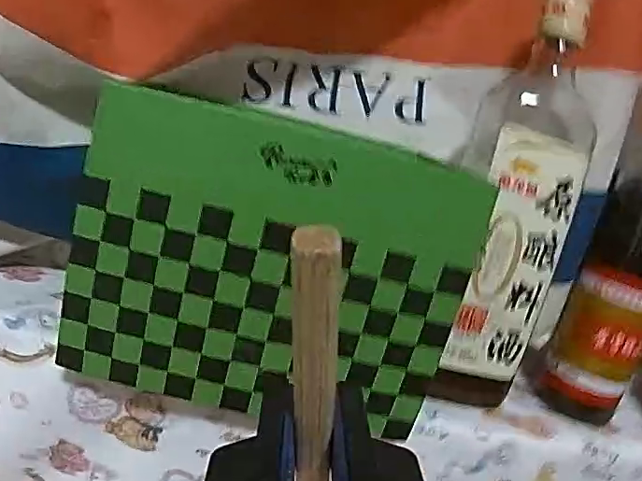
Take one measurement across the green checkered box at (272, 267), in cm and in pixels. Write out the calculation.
Actual size ≈ 17.4 cm
Opposite edges: (73, 223), (457, 309)
Size in the image = sqrt((457 - 73)^2 + (309 - 223)^2) = 394 px
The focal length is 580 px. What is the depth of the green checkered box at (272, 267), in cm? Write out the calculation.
Distance = focal length * actual size / size in the image = 580 * 17.4 / 394 = 25.6 cm
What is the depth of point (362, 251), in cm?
24.3
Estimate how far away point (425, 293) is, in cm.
25.0
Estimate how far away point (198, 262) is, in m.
0.240
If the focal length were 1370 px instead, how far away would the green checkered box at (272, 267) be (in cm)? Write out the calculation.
Distance = focal length * actual size / size in the image = 1370 * 17.4 / 394 = 60.5 cm
